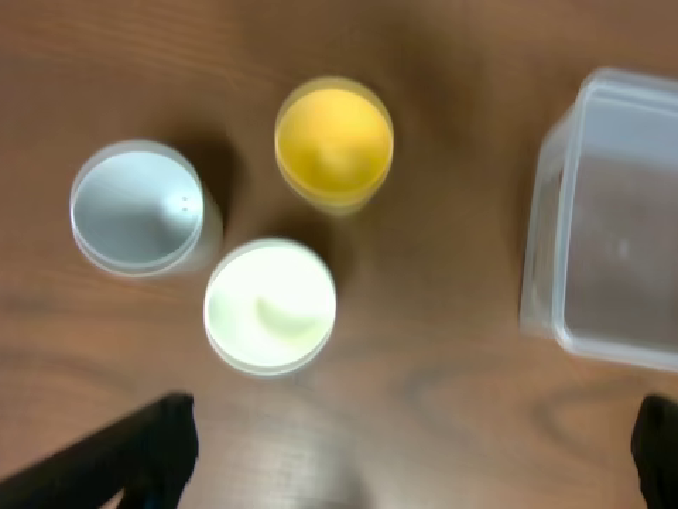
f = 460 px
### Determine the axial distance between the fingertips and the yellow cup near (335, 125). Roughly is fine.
0.27 m.

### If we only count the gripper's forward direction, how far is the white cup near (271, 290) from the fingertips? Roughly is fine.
0.23 m.

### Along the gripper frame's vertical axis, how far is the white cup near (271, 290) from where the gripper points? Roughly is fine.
Down: 0.10 m.

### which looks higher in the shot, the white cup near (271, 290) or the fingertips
The white cup near (271, 290).

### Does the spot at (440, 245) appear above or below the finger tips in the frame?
Above.

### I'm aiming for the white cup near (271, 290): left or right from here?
Left.

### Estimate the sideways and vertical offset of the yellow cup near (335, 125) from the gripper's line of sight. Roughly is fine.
Left: 0.05 m, up: 0.01 m.

